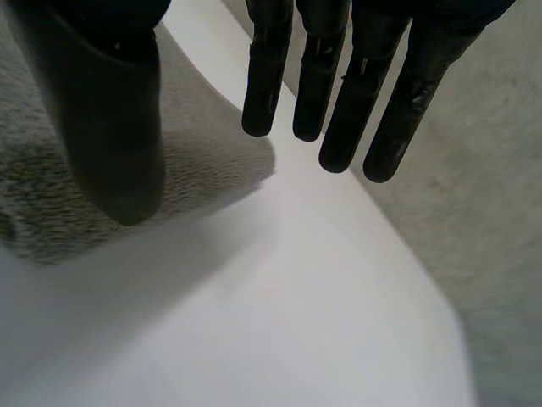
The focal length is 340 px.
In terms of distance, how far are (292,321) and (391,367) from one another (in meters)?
0.144

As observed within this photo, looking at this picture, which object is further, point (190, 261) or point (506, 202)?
point (506, 202)

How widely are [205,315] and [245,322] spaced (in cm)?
3.1

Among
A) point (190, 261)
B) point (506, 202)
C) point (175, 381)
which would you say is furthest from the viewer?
point (506, 202)

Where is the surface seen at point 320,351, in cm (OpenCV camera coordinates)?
(4.1, 11.6, 25.7)

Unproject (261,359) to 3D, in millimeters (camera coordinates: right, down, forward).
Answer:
(-4, 100, 210)

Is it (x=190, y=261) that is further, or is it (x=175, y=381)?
(x=190, y=261)

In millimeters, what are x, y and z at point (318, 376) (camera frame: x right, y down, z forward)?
(36, 127, 240)

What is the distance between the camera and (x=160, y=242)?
0.207m

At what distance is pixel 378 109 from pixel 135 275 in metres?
0.534

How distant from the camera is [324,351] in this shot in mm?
261

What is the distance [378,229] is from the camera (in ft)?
1.831

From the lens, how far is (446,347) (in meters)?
0.482

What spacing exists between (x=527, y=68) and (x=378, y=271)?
0.386 m

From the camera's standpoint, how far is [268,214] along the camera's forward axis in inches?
12.59

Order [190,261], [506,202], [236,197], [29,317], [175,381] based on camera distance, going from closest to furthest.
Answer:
1. [29,317]
2. [175,381]
3. [190,261]
4. [236,197]
5. [506,202]

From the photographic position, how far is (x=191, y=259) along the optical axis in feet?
0.711

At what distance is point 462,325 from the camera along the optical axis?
0.631 metres

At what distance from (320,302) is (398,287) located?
222mm

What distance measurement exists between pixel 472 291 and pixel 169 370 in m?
0.629

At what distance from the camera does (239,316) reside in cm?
21.7

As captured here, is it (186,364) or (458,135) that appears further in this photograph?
(458,135)

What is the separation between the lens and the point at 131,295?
0.567ft
